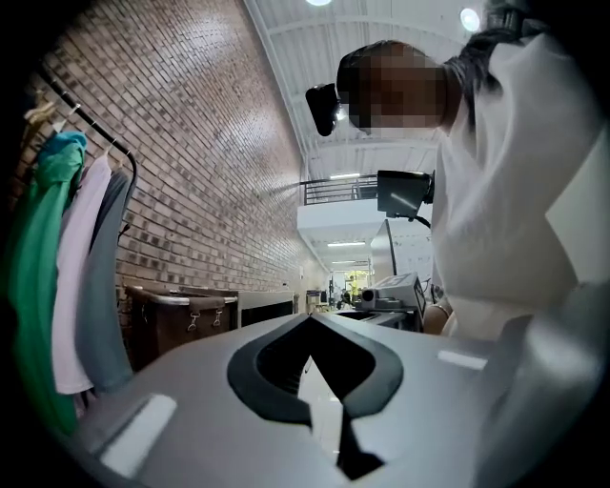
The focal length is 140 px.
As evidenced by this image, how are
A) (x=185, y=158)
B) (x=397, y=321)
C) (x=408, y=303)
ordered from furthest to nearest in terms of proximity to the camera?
(x=185, y=158), (x=408, y=303), (x=397, y=321)

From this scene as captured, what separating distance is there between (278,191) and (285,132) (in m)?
1.345

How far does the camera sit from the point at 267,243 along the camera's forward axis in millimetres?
1792

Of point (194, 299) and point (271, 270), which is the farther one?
point (271, 270)

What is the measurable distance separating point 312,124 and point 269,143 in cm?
156.4

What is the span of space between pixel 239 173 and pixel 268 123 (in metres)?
1.180

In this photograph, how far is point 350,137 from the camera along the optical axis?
2750mm

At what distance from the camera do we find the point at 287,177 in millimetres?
2467

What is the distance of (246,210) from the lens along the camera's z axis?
1.379 metres

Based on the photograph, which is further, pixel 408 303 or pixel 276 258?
pixel 276 258

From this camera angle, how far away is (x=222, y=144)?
984mm

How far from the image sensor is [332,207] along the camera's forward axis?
8.929 ft

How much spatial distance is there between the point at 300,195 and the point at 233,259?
2.574 meters

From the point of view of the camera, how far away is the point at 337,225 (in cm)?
260.7

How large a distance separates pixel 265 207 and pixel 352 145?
270.4cm

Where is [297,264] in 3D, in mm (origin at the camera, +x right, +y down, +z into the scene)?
(-198, 432, 3018)

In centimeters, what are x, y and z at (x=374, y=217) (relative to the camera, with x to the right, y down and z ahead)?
(122.3, -48.4, 247.3)

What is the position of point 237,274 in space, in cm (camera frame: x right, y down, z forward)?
(-63.9, 28.5, 123.7)

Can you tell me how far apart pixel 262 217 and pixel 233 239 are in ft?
1.896

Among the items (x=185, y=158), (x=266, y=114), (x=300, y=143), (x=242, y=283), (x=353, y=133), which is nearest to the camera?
(x=185, y=158)

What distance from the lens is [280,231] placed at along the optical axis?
7.206 feet

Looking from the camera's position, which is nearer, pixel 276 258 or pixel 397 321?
pixel 397 321

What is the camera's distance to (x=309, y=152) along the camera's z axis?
3.234m
